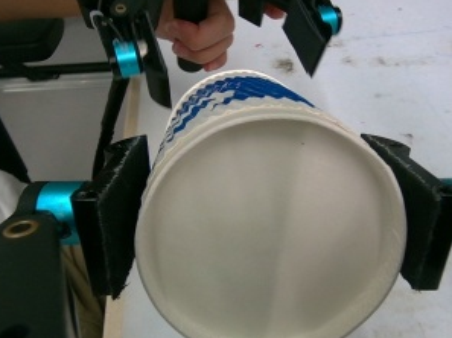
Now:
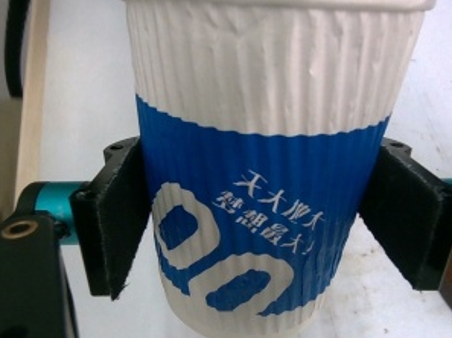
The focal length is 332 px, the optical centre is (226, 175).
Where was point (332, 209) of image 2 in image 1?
moved
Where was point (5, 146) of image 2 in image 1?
hidden
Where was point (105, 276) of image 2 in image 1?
on the gripper
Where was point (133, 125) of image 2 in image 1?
hidden
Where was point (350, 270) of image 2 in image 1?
[402, 306]
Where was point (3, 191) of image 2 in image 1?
hidden
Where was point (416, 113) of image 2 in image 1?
out of view
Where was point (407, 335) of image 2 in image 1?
out of view
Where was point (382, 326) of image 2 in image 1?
out of view
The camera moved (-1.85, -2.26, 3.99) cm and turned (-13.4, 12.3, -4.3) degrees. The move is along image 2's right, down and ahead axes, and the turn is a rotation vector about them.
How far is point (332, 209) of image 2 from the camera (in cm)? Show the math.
Same point in image 1: it moved, so can't triangulate
Depth by eye ≈ 8.0 cm
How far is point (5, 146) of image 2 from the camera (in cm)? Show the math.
Same point in image 1: hidden, so can't triangulate
Depth by eye ≈ 29.5 cm
